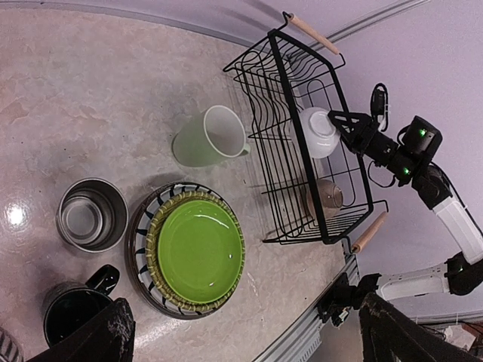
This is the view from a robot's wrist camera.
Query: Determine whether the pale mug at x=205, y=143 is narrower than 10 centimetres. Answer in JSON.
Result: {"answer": true}
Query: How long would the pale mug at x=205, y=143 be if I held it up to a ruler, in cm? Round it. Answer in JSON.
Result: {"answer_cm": 12}
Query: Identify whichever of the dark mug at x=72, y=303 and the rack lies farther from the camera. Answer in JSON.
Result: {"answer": "rack"}
